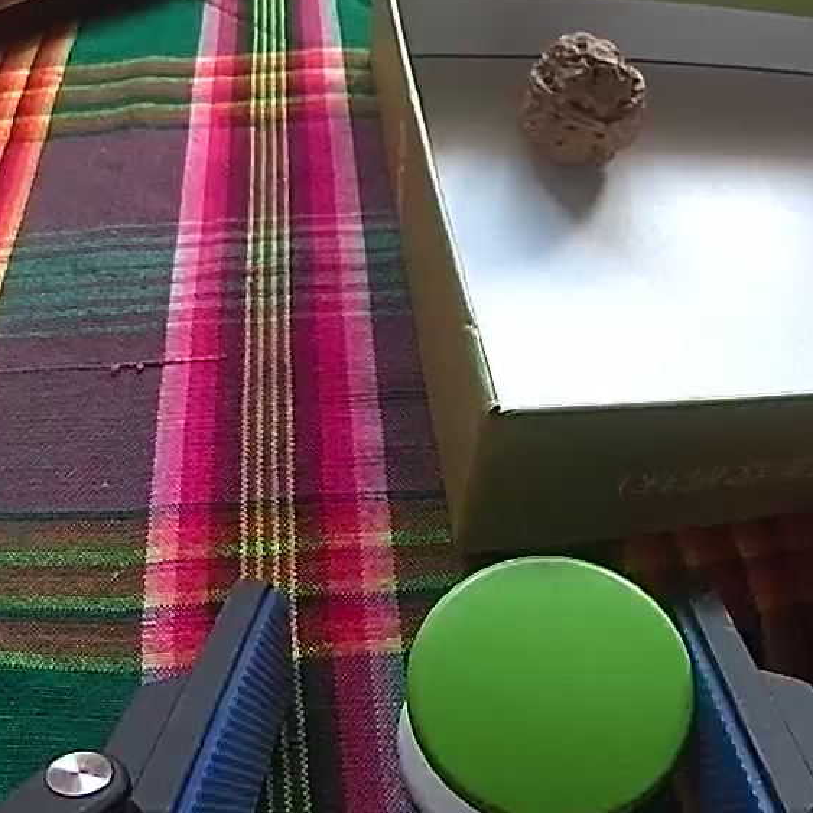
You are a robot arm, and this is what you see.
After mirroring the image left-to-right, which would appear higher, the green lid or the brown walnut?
the brown walnut
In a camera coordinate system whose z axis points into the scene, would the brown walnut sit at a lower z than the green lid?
no
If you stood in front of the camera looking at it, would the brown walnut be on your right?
no
